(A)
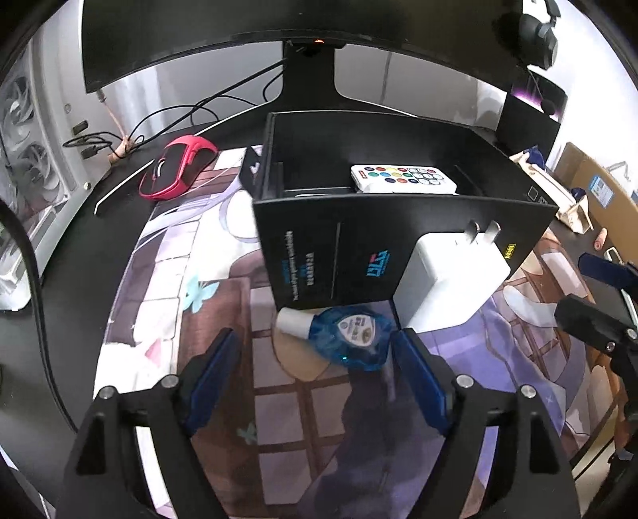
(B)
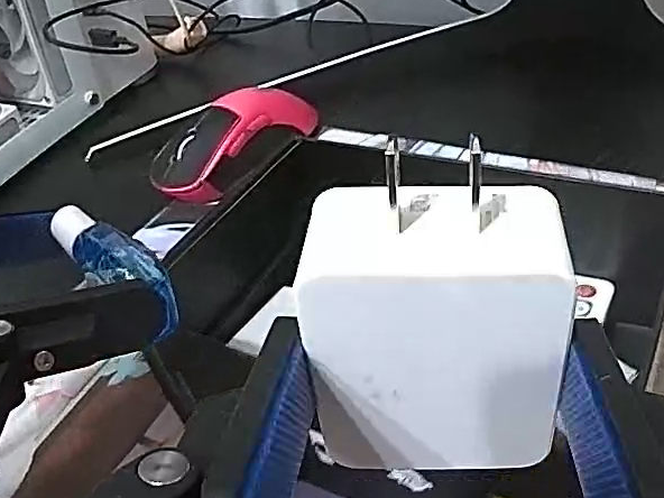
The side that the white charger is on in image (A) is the right.
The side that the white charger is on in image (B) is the right.
